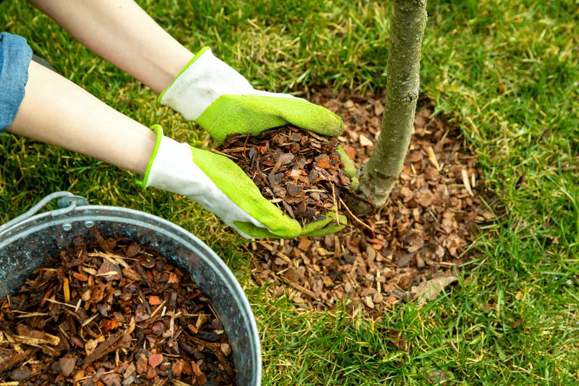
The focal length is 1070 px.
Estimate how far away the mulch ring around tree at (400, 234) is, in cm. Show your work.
Opposite edges: (247, 245), (471, 245)
Actual span ≈ 29.4 cm
Span in pixels = 471 − 247 = 224 px
Distance = focal length × actual span / span in pixels = 1070 × 29.4 / 224 = 140.4 cm
